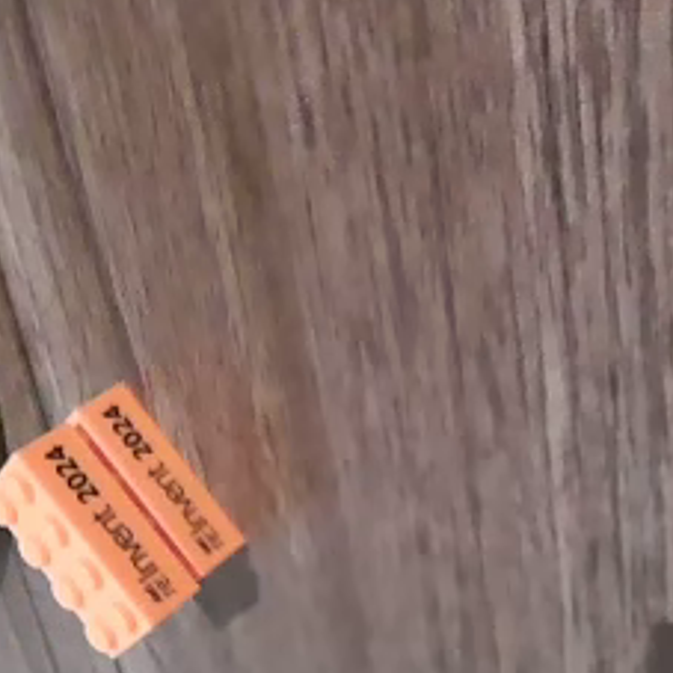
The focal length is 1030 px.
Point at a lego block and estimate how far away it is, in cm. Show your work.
Position in the image: (117, 419)
Edges: (96, 399), (223, 559)
Size in pixels = √((223 − 96)² + (559 − 399)²) = 204 px
Physical size ≈ 3.4 cm
Distance from the camera = focal length × physical size / size in pixels = 1030 × 3.4 / 204 = 17.2 cm
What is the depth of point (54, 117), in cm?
15.8
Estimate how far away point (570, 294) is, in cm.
11.7
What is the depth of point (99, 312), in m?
0.173
